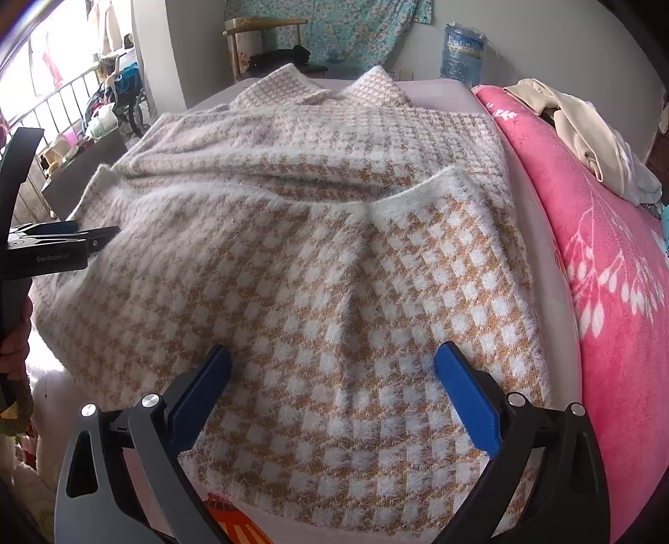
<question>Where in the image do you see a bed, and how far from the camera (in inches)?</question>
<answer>(541, 223), 6.2 inches</answer>
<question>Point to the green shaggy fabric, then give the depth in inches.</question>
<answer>This image doesn't seem to have a green shaggy fabric in it.</answer>
